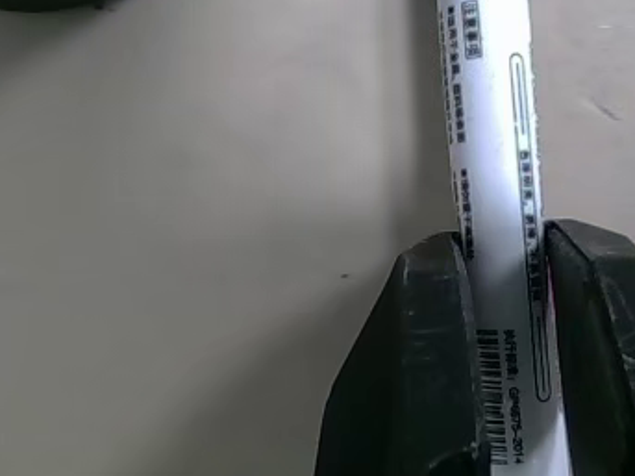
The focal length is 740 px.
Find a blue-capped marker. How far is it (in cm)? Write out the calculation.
Pixel: (485, 28)
Endpoints: (454, 177), (537, 170)
Apparent size = sqrt((537 - 454)^2 + (177 - 170)^2) = 83 px
Actual size ≈ 1.1 cm
Distance from the camera = focal length * actual size / apparent size = 740 * 1.1 / 83 = 9.8 cm
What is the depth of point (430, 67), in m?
0.115
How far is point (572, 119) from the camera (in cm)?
10.8
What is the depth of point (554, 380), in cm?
10.0
